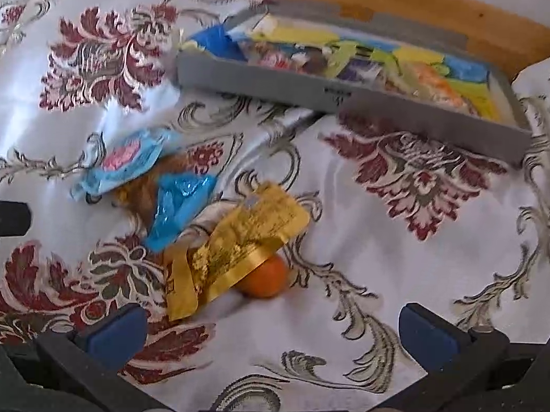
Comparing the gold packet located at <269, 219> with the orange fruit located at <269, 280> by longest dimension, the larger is the gold packet.
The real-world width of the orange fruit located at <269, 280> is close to 2.2 cm.
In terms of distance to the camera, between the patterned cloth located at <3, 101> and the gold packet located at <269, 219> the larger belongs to the patterned cloth.
